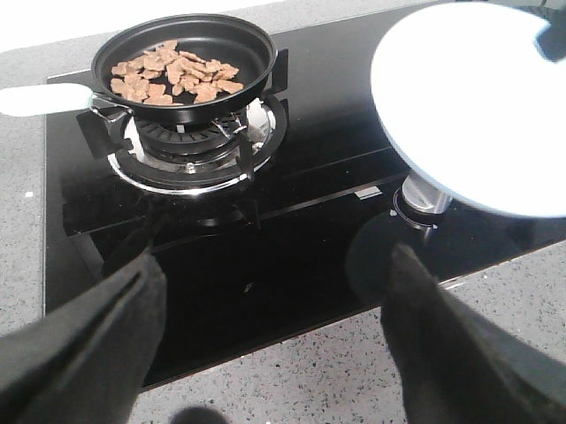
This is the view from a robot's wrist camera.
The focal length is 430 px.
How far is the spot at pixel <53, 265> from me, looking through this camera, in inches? 13.8 inches
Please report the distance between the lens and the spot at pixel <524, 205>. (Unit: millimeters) 261 millimeters
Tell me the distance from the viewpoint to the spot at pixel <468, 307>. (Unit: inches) 3.3 inches
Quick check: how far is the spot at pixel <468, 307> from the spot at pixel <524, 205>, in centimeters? 20.7 centimeters
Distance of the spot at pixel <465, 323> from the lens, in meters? 0.080 meters
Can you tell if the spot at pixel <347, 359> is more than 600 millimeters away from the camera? No
